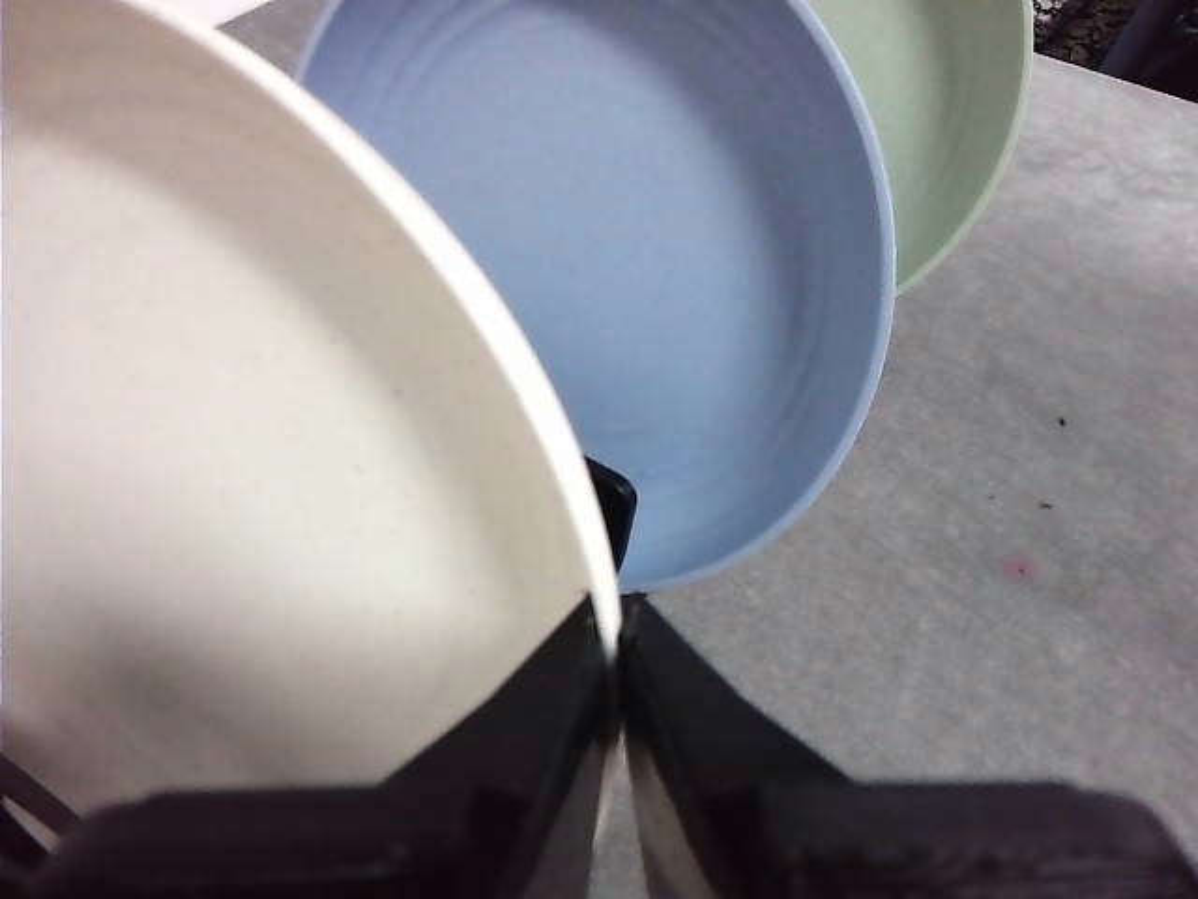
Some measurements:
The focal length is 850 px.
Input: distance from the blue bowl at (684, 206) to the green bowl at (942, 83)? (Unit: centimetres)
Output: 14.8 cm.
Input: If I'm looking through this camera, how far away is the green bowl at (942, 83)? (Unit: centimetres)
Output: 32.0 cm.
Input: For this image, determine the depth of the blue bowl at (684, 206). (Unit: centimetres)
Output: 24.0 cm.
